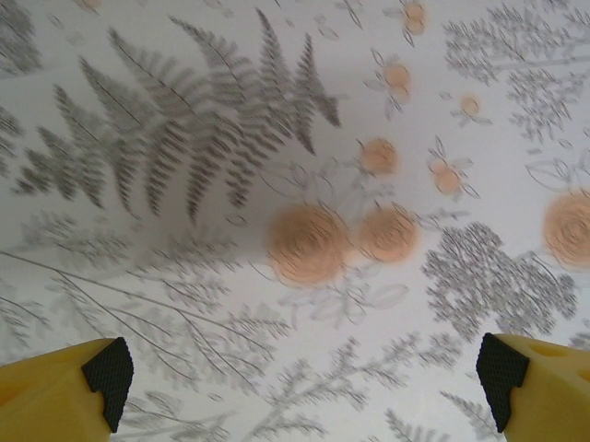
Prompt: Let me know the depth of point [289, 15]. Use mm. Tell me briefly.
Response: Around 182 millimeters.

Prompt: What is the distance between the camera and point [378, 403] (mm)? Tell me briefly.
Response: It's roughly 176 millimeters from the lens.

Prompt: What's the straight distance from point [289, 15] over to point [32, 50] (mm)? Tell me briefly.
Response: Around 125 millimeters, point to point.

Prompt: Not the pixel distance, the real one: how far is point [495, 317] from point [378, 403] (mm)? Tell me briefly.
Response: Close to 75 millimeters.

